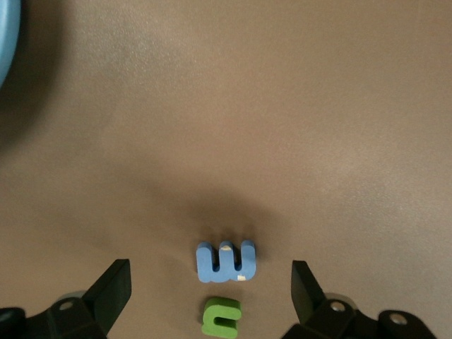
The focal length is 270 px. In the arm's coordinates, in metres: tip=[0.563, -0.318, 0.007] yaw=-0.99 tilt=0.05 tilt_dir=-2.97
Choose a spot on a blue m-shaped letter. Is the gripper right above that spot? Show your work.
Blue m-shaped letter: at (227, 270)
Where the gripper would land: (212, 270)
Gap right in the picture ≈ 0.009 m
Gap up in the picture ≈ 0.000 m
Picture right, in the arm's axes = (cos(yaw), sin(yaw)) = (cos(-0.99), sin(-0.99)) = (0.549, -0.836)
Picture up, in the arm's axes = (-sin(yaw), cos(yaw)) = (0.836, 0.549)
Move = gap right × picture right + gap up × picture up = 0.009 × (0.549, -0.836) + 0.000 × (0.836, 0.549) = (0.005, -0.008) m
New position = tip + move = (0.563, -0.318) + (0.005, -0.008) = (0.568, -0.326) m
Distance to move = √(0.005² + (-0.008)²) = 0.009 m
Lined up (within 0.02 m)? 0.009 < 0.02, so yes
